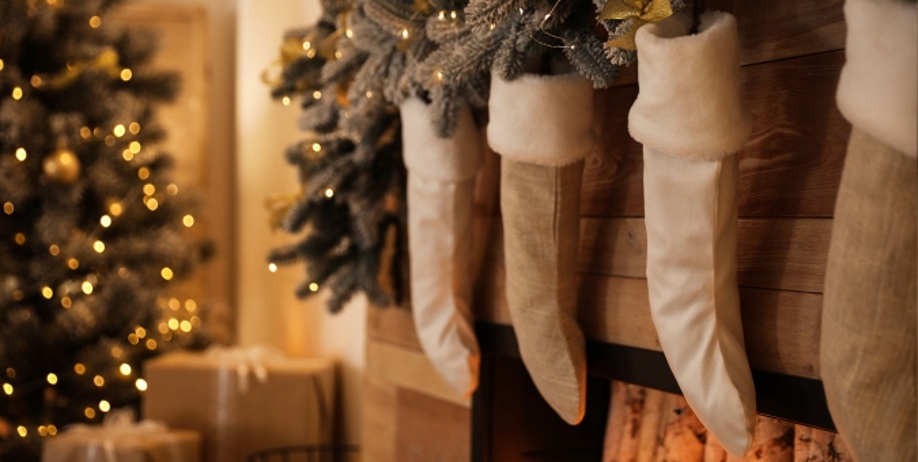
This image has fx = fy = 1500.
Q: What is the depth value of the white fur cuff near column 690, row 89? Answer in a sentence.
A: In camera coordinates, the white fur cuff near column 690, row 89 has a depth of 152.6 centimetres.
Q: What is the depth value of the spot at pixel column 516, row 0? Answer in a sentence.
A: In camera coordinates, the spot at pixel column 516, row 0 has a depth of 166.3 centimetres.
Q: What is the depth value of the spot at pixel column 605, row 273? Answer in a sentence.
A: In camera coordinates, the spot at pixel column 605, row 273 has a depth of 187.9 centimetres.
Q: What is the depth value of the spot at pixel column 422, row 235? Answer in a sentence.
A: In camera coordinates, the spot at pixel column 422, row 235 has a depth of 209.1 centimetres.
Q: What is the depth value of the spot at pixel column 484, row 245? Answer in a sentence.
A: In camera coordinates, the spot at pixel column 484, row 245 has a depth of 217.1 centimetres.
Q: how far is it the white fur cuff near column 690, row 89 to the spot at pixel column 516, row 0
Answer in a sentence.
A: As the crow flies, the white fur cuff near column 690, row 89 to the spot at pixel column 516, row 0 is 24.7 centimetres.
